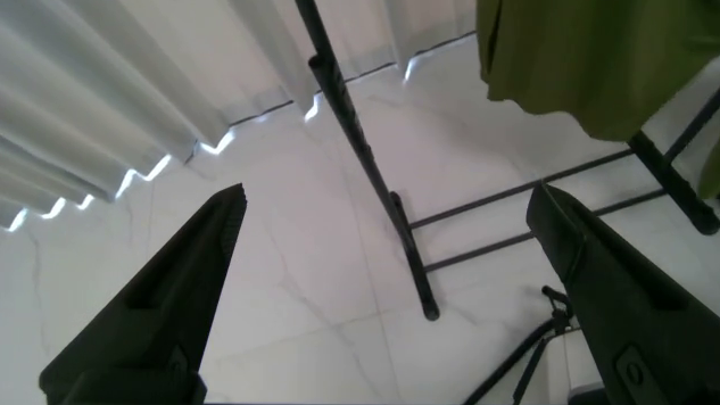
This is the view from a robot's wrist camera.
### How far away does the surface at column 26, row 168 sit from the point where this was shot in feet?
4.4 ft from the camera.

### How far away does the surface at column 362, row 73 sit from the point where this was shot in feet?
4.8 ft from the camera.

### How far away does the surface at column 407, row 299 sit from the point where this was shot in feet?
3.4 ft from the camera.

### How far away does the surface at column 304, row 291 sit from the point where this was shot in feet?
3.7 ft from the camera.

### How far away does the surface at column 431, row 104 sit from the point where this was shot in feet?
4.4 ft from the camera.

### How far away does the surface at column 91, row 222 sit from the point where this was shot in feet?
5.0 ft from the camera.

